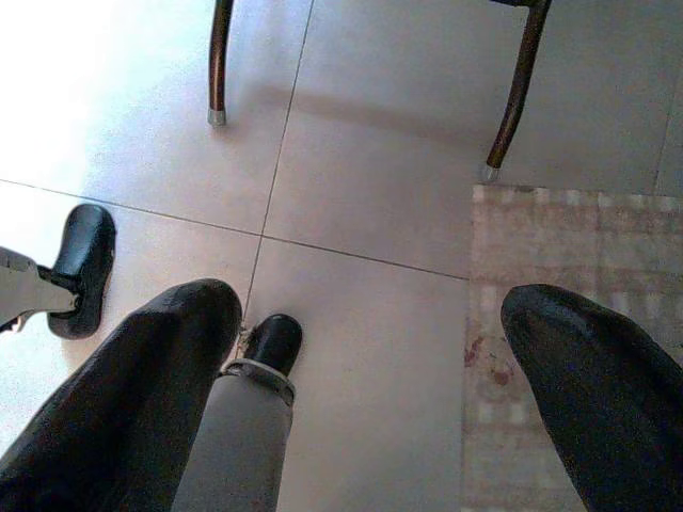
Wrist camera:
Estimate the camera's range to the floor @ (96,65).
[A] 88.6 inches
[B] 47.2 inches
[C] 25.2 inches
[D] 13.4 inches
C
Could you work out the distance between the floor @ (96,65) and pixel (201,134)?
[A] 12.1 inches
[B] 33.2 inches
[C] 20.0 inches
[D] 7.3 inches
D
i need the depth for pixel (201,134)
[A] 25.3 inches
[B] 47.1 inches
A
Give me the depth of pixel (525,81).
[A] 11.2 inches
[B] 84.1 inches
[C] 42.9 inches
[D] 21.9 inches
D
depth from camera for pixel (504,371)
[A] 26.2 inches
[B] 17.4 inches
A
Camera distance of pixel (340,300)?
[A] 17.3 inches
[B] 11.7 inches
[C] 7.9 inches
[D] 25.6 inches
D
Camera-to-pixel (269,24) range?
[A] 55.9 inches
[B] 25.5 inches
B
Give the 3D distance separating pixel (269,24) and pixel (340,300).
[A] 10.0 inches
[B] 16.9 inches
B
